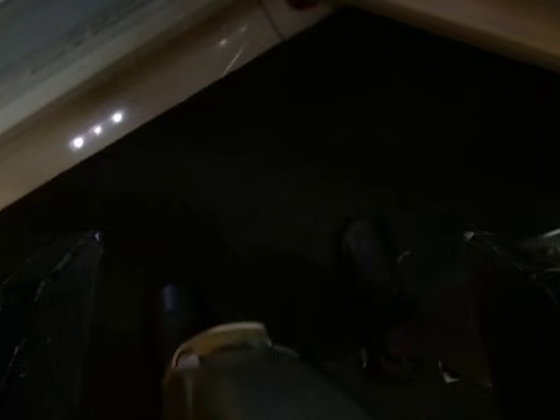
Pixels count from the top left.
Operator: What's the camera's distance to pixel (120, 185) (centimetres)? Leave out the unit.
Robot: 64.3
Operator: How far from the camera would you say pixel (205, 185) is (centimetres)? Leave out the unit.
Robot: 66.4
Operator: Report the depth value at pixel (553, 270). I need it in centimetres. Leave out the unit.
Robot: 9.2
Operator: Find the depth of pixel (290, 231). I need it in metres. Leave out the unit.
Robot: 0.684
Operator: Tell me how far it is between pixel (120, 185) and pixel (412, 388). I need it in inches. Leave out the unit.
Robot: 15.5
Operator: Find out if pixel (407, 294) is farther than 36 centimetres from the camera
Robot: Yes.
